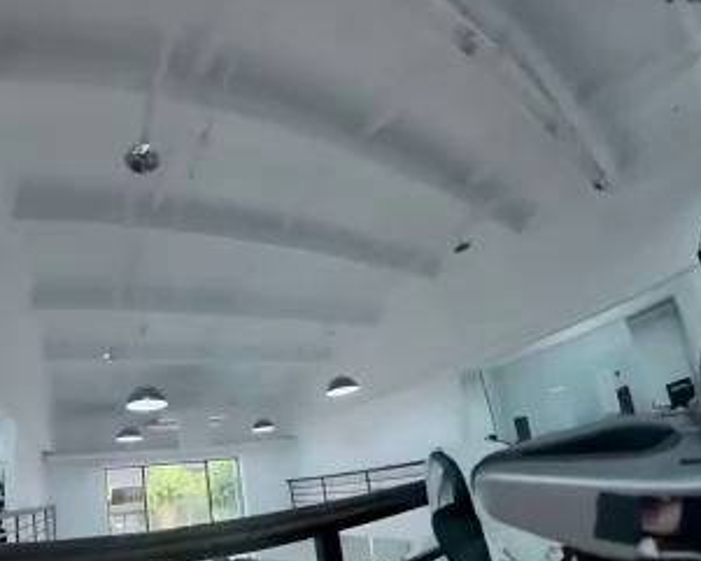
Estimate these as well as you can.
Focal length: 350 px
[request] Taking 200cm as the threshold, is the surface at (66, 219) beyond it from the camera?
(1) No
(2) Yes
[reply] (2) Yes
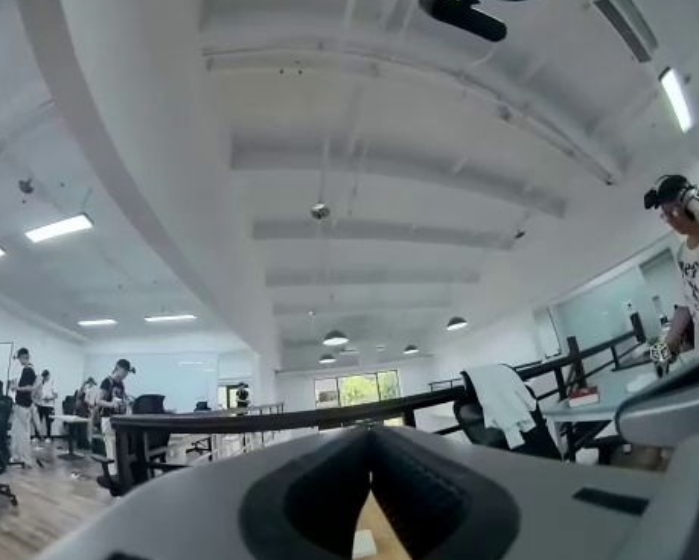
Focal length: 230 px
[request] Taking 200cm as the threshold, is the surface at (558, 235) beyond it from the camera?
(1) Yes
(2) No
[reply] (1) Yes
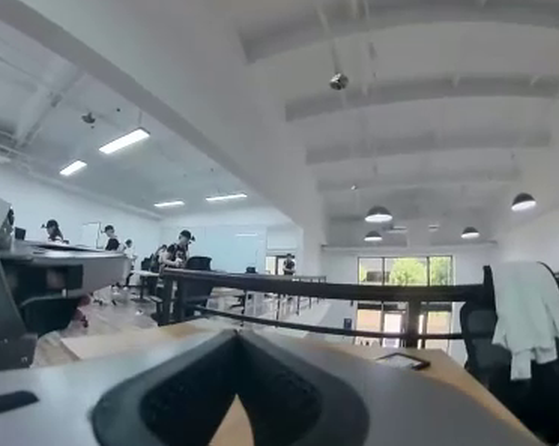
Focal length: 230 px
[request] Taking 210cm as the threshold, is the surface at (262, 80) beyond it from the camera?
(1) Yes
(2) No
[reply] (1) Yes
